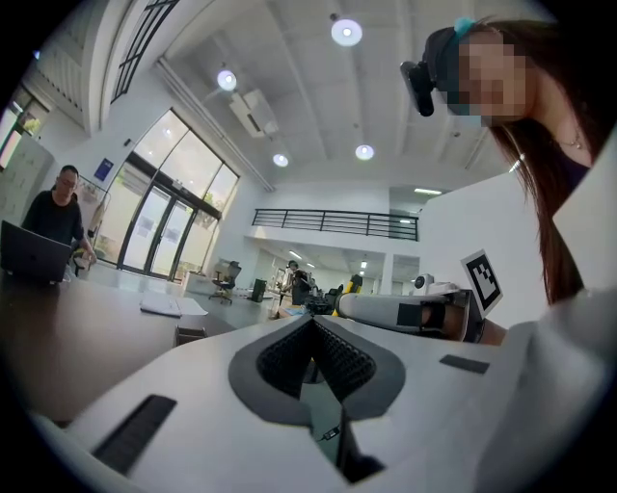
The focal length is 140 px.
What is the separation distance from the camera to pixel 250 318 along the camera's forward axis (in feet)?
9.630

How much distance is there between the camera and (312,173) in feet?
18.036

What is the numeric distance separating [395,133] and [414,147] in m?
0.952

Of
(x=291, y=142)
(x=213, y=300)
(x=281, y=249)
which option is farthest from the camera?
(x=281, y=249)

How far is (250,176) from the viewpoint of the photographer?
5.297 metres

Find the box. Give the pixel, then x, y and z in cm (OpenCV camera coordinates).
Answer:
[190, 333], at (-35.7, 26.6, 32.2)

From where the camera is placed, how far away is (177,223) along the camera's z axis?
128.98 inches

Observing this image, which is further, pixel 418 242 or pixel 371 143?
pixel 371 143

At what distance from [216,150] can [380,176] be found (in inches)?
224.43

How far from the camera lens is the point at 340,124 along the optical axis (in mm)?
3823

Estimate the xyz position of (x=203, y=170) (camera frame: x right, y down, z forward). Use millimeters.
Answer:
(-3348, -2346, 3705)

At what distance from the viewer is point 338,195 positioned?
491.7cm

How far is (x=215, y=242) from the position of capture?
4.271 m

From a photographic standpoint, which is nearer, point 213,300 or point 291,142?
point 213,300

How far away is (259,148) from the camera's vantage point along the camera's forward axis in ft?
16.472

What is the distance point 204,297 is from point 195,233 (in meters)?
2.016

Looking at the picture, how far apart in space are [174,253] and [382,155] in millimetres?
7542

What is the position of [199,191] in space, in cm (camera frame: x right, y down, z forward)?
(-342.8, -167.0, 371.4)
